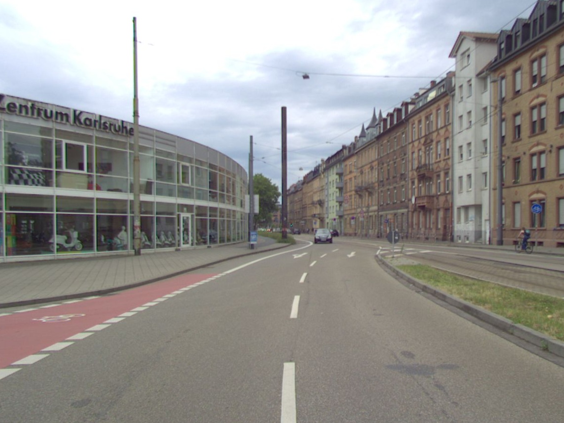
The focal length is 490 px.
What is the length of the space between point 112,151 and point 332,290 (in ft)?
67.4

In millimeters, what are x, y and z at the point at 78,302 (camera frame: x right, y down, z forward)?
(-4661, 2055, 11588)

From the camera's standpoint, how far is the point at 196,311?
951 cm

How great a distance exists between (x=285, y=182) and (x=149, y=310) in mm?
37740

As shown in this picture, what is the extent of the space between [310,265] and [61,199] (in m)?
13.2

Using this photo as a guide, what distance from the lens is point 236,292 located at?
12385 mm

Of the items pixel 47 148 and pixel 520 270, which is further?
pixel 47 148

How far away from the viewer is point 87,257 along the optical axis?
25.5 metres

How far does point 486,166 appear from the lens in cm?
4152

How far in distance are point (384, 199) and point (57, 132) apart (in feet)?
171

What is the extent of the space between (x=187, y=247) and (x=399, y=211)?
124 ft

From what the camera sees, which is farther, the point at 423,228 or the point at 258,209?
the point at 423,228

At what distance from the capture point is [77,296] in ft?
41.7

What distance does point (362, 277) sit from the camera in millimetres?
15044

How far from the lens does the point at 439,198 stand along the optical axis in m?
51.2

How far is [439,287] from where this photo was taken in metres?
10.5

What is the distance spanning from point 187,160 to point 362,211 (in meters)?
42.5

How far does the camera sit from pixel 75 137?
85.7 ft

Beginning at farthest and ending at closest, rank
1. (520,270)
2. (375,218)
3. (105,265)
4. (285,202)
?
(375,218)
(285,202)
(105,265)
(520,270)

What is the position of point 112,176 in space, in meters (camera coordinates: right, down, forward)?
(-8.94, -1.78, 26.85)

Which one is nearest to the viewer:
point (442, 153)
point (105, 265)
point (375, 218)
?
point (105, 265)

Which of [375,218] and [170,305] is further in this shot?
[375,218]

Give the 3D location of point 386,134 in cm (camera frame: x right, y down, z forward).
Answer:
(1477, -1050, 6924)
